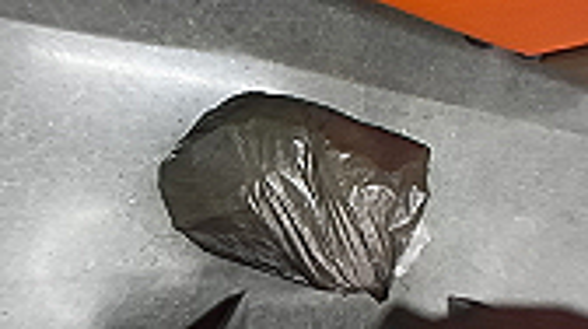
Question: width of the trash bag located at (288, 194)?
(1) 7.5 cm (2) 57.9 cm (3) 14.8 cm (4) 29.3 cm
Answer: (4)

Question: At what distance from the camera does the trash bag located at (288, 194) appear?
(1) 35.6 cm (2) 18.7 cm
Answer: (1)

